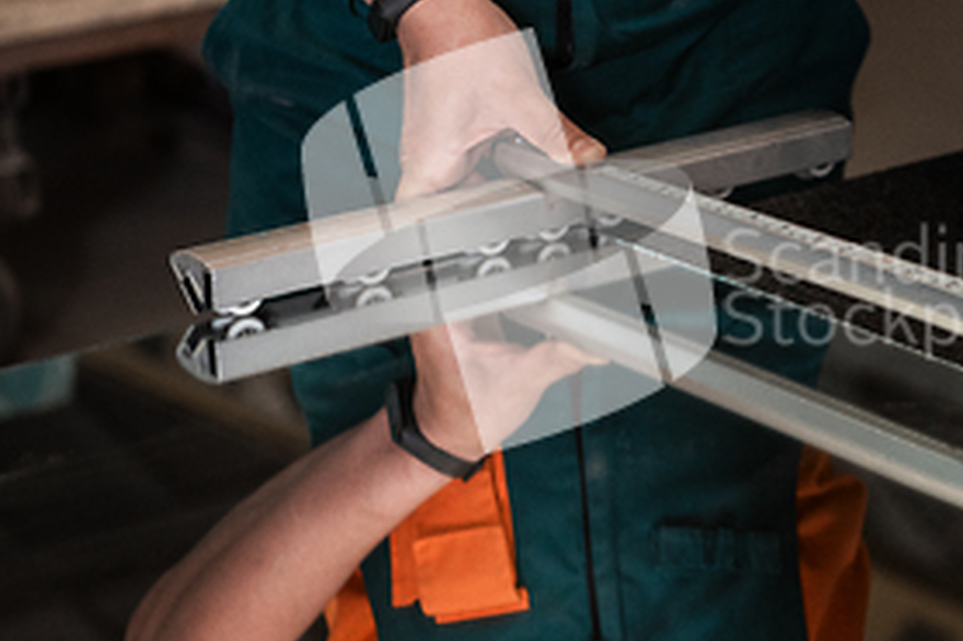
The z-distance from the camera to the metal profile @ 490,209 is 131 cm.
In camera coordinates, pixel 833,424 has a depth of 121 cm.
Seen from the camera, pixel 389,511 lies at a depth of 115 cm.
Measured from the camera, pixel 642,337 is 130 cm away.
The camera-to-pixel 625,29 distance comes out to 148 cm.
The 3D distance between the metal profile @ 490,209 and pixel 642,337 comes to 11 cm.
